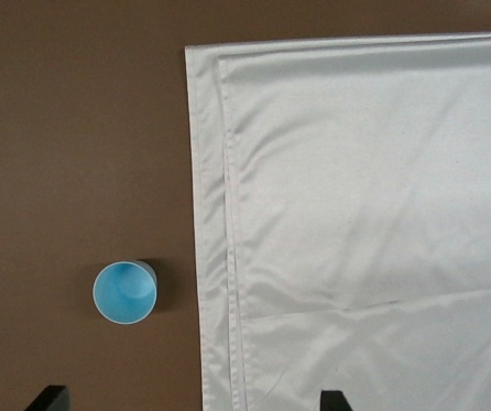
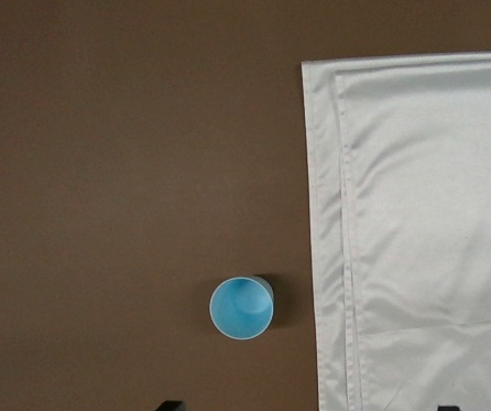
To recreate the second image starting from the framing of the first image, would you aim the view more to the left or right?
Left.
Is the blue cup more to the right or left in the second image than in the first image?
Right.
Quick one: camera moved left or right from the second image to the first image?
Right.
